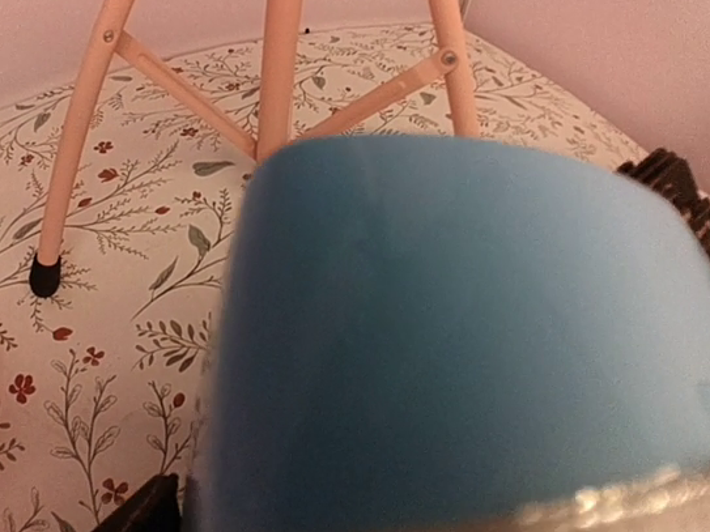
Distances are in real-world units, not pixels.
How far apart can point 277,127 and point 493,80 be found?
398mm

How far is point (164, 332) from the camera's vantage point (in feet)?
0.75

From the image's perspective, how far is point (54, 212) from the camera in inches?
7.61

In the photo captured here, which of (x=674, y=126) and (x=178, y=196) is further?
(x=674, y=126)

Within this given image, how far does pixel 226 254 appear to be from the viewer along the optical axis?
27.1cm

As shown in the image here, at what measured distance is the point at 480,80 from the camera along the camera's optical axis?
0.53m

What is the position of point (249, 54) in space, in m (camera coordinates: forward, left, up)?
(0.461, 0.118, 0.243)

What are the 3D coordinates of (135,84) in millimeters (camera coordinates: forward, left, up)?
(388, 220, 186)

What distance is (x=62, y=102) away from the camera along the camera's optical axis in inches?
13.92

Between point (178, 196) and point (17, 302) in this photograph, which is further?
point (178, 196)

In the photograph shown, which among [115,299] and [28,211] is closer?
[115,299]

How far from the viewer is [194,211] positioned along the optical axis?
0.29 metres

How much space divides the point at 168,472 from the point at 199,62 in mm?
417

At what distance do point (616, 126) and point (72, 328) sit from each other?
716 millimetres

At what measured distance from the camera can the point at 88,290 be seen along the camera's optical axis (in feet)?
0.77

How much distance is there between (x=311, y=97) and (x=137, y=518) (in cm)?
40.8

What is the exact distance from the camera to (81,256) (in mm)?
248

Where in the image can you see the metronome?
(466, 333)
